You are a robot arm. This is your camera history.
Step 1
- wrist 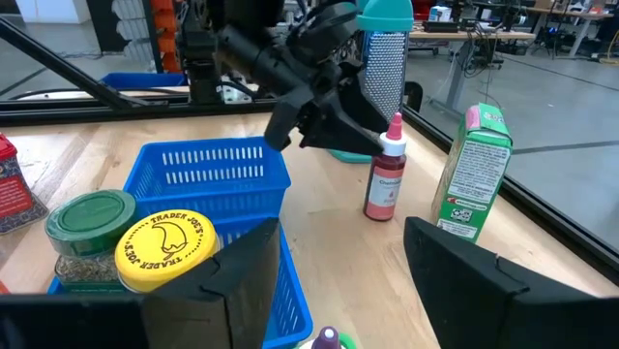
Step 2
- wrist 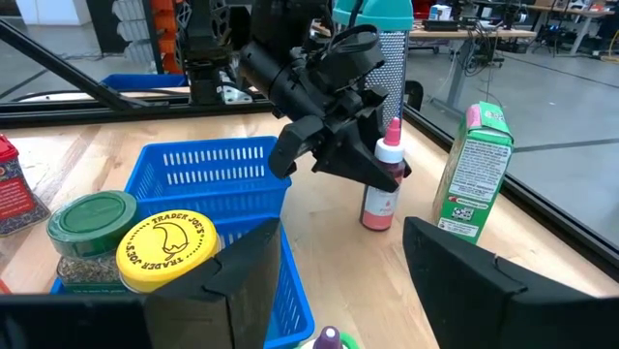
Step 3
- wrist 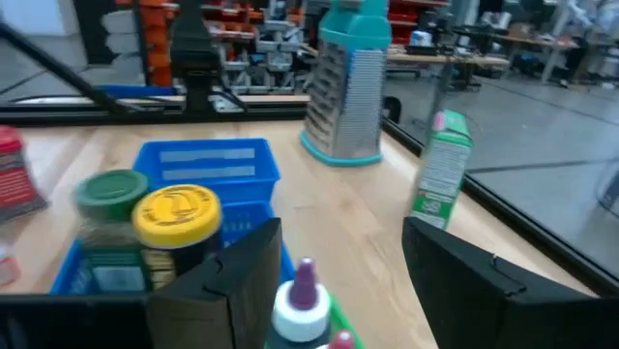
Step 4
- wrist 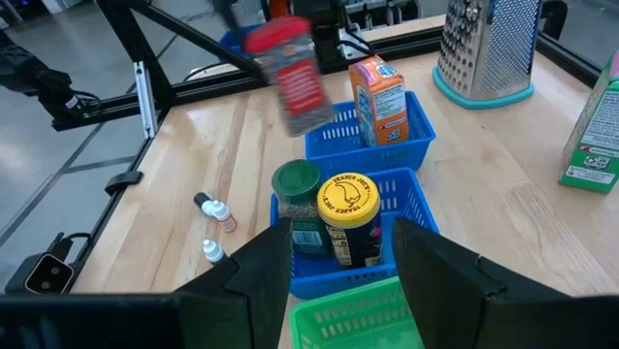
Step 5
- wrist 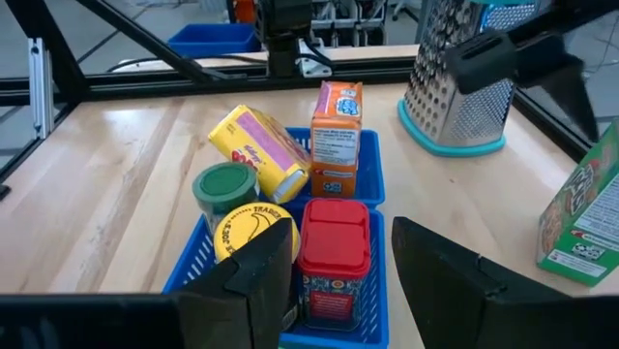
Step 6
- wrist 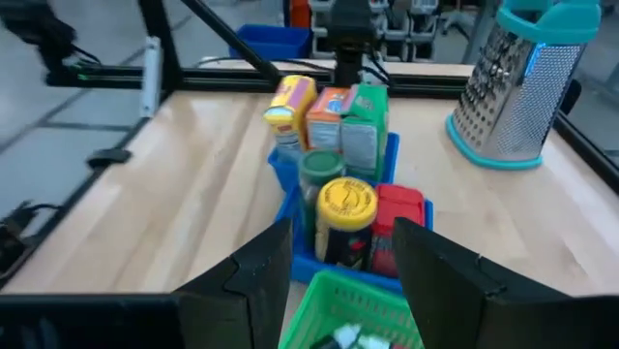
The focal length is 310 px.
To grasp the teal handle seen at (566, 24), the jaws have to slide right.
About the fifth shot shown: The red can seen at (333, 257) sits 19.6 centimeters from the camera.
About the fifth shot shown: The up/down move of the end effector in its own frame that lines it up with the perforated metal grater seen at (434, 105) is 0.4 centimeters up.
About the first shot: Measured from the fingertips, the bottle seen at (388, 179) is 22.0 centimeters away.
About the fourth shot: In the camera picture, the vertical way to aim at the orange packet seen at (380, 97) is up.
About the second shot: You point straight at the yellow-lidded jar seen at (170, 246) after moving 8.2 centimeters left and 3.2 centimeters down.
